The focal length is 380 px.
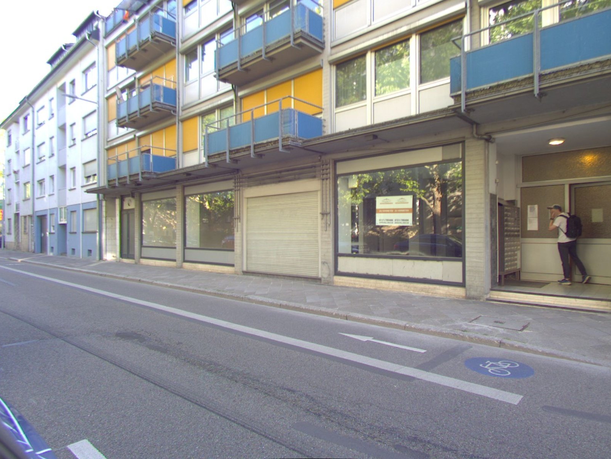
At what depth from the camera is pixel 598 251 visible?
8.46m

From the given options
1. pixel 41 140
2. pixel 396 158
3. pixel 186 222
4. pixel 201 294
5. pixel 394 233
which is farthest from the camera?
pixel 41 140

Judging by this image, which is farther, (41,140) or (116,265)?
(41,140)

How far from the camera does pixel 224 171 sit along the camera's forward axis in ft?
44.1

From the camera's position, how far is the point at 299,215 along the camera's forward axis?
11.4 metres

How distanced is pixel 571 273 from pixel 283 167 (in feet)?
25.9

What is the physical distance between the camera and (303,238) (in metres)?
11.2

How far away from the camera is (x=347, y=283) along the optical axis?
10110 mm

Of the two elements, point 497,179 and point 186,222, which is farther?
point 186,222

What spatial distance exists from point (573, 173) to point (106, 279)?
15470 mm

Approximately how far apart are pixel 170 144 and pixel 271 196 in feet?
22.7

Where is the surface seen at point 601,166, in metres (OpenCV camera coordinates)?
(6.60, -1.36, 8.32)

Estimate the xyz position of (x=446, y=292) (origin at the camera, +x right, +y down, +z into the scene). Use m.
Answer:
(3.10, 1.33, 8.27)

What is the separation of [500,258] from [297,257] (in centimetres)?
555

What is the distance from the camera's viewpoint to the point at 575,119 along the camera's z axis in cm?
685

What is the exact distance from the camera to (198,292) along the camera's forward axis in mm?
10596

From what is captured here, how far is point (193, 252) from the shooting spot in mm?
15459

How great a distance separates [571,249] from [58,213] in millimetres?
30501

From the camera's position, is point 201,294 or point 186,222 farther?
point 186,222

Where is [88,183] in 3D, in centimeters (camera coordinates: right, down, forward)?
(-1359, -283, 2419)

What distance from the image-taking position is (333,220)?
411 inches

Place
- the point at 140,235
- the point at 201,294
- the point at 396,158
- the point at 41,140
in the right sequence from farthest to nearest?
the point at 41,140 > the point at 140,235 > the point at 201,294 > the point at 396,158

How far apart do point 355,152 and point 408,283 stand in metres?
3.48
